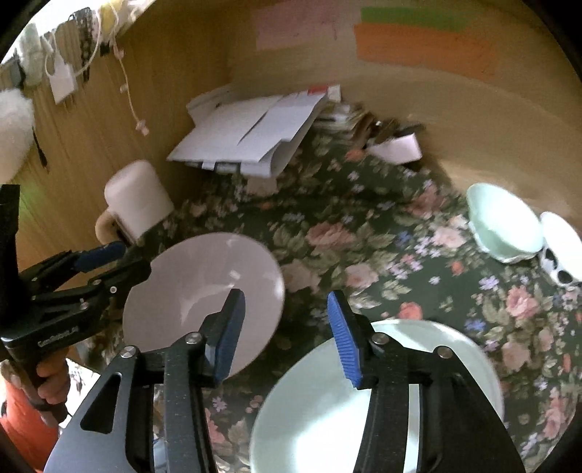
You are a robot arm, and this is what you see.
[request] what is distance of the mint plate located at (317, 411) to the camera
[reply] About 13.9 cm.
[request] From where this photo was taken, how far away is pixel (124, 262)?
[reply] About 24.1 cm.
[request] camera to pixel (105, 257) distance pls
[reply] About 16.5 cm.
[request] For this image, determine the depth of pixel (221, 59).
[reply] About 32.1 cm.
